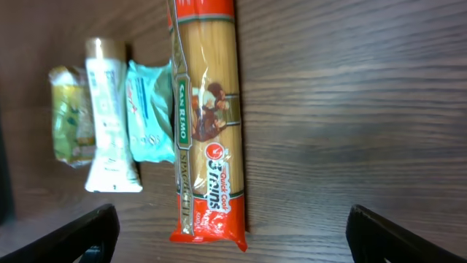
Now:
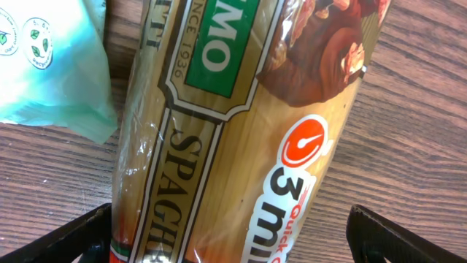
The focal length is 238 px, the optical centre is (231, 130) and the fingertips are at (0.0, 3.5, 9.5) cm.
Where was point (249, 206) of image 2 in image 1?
[205, 174]
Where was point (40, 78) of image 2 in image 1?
[157, 148]
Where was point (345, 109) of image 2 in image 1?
[228, 138]
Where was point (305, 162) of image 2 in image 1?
[219, 157]
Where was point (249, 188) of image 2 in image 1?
[202, 168]
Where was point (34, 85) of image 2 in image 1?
[156, 150]
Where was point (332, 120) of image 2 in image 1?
[222, 142]
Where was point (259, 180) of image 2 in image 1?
[204, 165]
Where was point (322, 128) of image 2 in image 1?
[218, 145]
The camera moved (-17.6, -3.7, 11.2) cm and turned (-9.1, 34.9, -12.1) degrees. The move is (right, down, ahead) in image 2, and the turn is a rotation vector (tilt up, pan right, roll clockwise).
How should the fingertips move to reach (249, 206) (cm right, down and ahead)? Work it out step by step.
Match in image 1: (205, 174)
Lens distortion: small
Corrected for the turn = (205, 174) rotated by (9.1, -34.9, 12.1) degrees = (18, 115)
Disparity in x = 18 - 249 = -231 px
Pixels from centre = 18 - 231 = -213 px
Depth = (focal length * move right - pixels from centre * move ahead) / disparity = (238 * (-17.6) - (-213) * 11.2) / (-231) = (-4188.8 - (-2385.6)) / (-231) = -1803.2 / (-231) = 7.8 cm
Right of the camera = (x - centre x) * depth / focal length = (249 - 231) * 7.8 / 238 = 0.6 cm
Down from the camera = (y - centre y) * depth / focal length = (206 - 130) * 7.8 / 238 = 2.5 cm
Offset = (right, down, depth) - fingertips = (0.6, 2.5, 7.8) - (0.0, 3.5, 9.5) = (0.6, -1.0, -1.7) cm
Between the fingers? maybe
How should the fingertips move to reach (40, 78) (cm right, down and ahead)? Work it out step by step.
Match in image 1: (157, 148)
Lens distortion: small
Corrected for the turn = (157, 148) rotated by (9.1, -34.9, 12.1) degrees = (-75, 61)
Disparity in x = -75 - 40 = -115 px
Pixels from centre = -75 - 231 = -306 px
Depth = (focal length * move right - pixels from centre * move ahead) / disparity = (238 * (-17.6) - (-306) * 11.2) / (-115) = (-4188.8 - (-3427.2)) / (-115) = -761.6 / (-115) = 6.6 cm
Right of the camera = (x - centre x) * depth / focal length = (40 - 231) * 6.6 / 238 = -5.3 cm
Down from the camera = (y - centre y) * depth / focal length = (78 - 130) * 6.6 / 238 = -1.4 cm
Offset = (right, down, depth) - fingertips = (-5.3, -1.4, 6.6) - (0.0, 3.5, 9.5) = (-5.3, -4.9, -2.9) cm
Between the fingers? no
